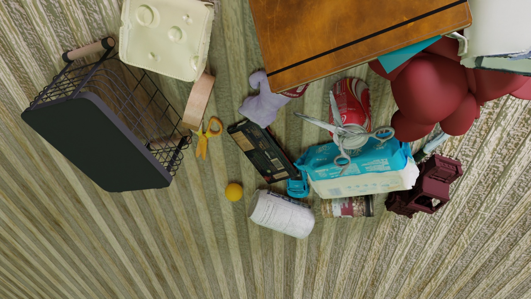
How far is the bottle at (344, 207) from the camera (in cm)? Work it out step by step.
Endpoints: (320, 207), (373, 205)
Real size ≈ 11.1 cm
Size in the image = √((373 − 320)² + (207 − 205)²) = 53 px
Focal length ≈ 380 px
Depth = focal length × real size ÷ size in the image = 380 × 11.1 ÷ 53 = 79.6 cm
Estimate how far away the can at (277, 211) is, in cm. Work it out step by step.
Endpoints: (250, 202), (314, 225)
Real size ≈ 15.0 cm
Size in the image = √((314 − 250)² + (225 − 202)²) = 68 px
Depth = focal length × real size ÷ size in the image = 380 × 15.0 ÷ 68 = 83.8 cm
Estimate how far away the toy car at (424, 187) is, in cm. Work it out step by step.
Endpoints: (401, 215), (456, 160)
Real size ≈ 15.0 cm
Size in the image = √((456 − 401)² + (215 − 160)²) = 78 px
Depth = focal length × real size ÷ size in the image = 380 × 15.0 ÷ 78 = 73.1 cm
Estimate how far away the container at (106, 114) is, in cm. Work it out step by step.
Endpoints: (62, 54), (182, 160)
Real size ≈ 27.2 cm
Size in the image = √((182 − 62)² + (160 − 54)²) = 160 px
Depth = focal length × real size ÷ size in the image = 380 × 27.2 ÷ 160 = 64.6 cm
